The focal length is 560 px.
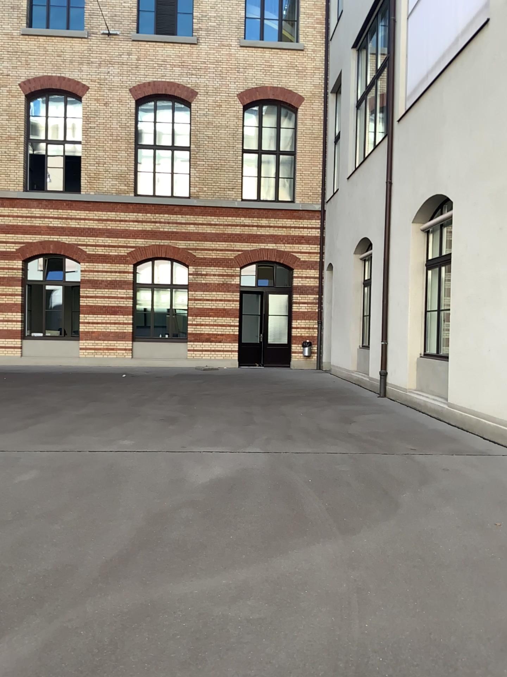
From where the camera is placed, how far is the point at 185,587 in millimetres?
2887

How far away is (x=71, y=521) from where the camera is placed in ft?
12.4

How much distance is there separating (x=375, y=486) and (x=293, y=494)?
0.72m

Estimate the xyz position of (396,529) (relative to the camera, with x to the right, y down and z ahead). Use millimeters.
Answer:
(934, 1268, 3721)

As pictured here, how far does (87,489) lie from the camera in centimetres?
442

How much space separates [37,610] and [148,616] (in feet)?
1.73

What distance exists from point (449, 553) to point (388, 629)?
3.30 feet

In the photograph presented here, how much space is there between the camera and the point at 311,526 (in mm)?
3756

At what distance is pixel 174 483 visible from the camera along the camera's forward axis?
4613 mm

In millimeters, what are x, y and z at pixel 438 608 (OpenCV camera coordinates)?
(880, 1299, 2699)

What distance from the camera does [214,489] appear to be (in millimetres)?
4492

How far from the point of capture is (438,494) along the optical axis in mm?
4488

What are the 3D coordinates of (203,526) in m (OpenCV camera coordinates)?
(-0.34, 1.25, 3.72)

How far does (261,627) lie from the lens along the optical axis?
254cm

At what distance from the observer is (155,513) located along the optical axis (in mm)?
3953
